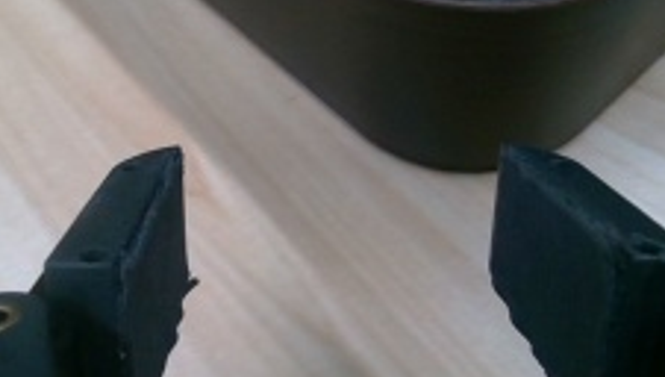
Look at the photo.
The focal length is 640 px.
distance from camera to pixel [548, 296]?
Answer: 3.4 in
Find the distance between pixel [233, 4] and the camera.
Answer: 7.2 in
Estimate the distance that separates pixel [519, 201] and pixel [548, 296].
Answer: 0.6 in
